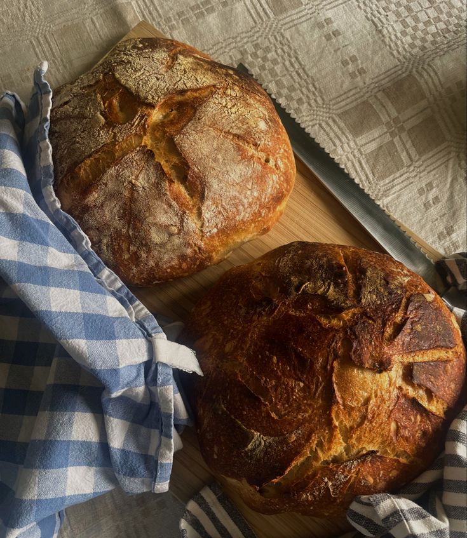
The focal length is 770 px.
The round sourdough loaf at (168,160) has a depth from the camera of 0.674 m.
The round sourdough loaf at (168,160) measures 0.220 m across.
